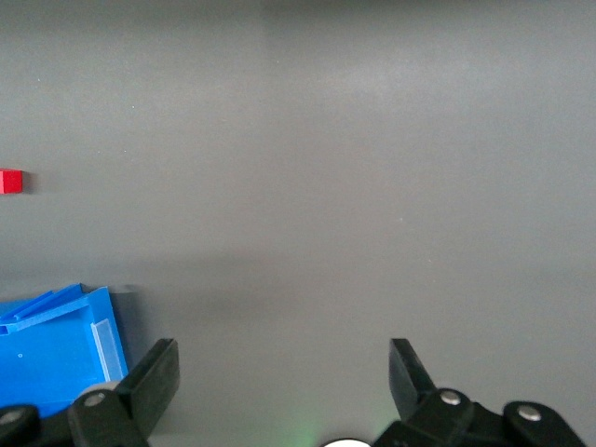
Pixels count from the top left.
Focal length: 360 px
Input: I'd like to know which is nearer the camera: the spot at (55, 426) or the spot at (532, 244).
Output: spot at (55, 426)
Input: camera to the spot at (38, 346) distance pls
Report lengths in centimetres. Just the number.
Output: 62.9
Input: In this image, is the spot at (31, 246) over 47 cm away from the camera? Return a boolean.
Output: true
